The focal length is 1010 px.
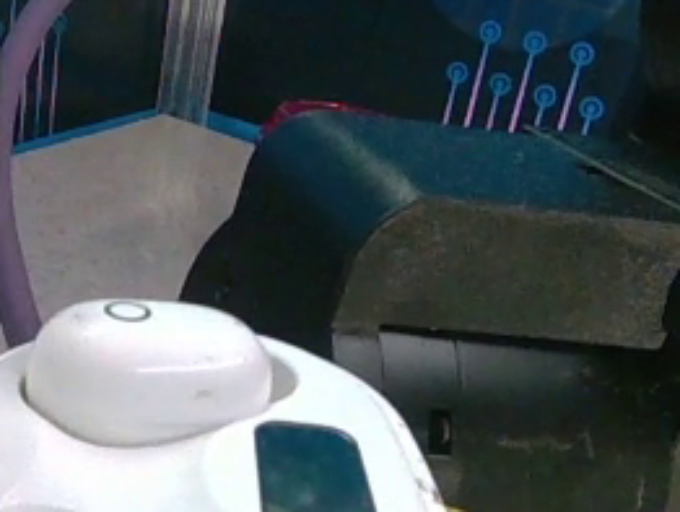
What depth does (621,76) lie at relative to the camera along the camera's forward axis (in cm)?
80.5

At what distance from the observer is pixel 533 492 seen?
0.443 ft

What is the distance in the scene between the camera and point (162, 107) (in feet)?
3.141

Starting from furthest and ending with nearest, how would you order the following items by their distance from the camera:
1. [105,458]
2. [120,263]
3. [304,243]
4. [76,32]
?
1. [76,32]
2. [120,263]
3. [304,243]
4. [105,458]

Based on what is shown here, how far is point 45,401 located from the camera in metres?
0.078

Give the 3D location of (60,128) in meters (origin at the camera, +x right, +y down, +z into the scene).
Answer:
(-0.239, -0.109, 0.841)

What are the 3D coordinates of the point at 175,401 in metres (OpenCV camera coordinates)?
(-0.013, 0.011, 0.079)

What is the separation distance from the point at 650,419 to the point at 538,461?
0.063 ft

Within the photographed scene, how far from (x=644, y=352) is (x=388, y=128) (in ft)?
0.151

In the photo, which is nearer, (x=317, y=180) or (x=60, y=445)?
(x=60, y=445)

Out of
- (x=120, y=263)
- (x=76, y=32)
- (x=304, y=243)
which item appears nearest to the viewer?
(x=304, y=243)

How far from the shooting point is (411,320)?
128mm

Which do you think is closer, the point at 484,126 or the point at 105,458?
the point at 105,458

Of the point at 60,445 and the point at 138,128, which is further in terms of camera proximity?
the point at 138,128

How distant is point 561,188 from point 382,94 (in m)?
0.765

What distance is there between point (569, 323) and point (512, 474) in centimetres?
2.1

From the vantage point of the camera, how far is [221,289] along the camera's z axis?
0.153m

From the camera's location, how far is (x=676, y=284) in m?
0.140

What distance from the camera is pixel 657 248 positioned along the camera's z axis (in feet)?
0.451

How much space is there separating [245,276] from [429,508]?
0.245 feet

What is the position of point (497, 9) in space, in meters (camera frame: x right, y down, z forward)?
(0.123, -0.198, 0.831)

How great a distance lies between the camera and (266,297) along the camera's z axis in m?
0.139
